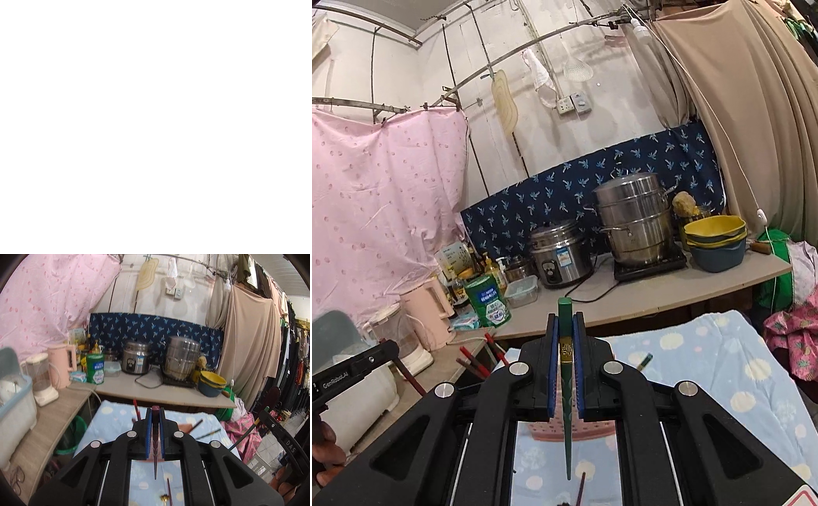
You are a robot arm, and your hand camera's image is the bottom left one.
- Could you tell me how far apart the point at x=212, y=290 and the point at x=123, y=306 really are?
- ~104.9 centimeters.
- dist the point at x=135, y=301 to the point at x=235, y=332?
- ~108.7 centimeters.
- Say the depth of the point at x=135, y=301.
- ~105.0 centimeters.
